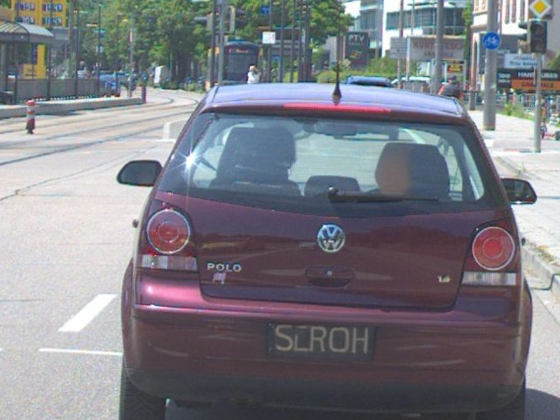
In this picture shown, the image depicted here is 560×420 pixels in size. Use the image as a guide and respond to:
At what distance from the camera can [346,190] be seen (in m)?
11.4

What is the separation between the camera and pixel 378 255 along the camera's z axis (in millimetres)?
10974

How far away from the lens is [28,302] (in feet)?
62.6

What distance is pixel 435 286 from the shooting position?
1096cm

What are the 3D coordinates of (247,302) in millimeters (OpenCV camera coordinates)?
(-119, 338, 11015)

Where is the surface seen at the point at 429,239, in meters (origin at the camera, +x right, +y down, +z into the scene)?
(0.56, 0.11, 10.99)

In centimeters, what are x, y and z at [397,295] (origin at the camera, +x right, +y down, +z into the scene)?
(43, 32, 1098)

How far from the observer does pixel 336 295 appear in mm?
10964

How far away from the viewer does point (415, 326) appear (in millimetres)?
10898

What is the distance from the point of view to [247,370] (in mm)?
10939

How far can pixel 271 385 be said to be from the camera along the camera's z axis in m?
11.0

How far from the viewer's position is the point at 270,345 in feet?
35.6

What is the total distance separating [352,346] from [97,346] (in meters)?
5.01
